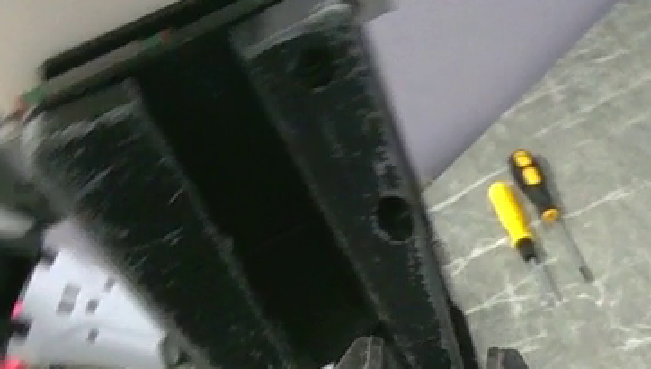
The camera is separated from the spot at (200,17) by 160 mm.
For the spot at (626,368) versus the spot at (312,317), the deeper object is the spot at (626,368).
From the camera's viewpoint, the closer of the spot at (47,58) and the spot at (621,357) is the spot at (47,58).
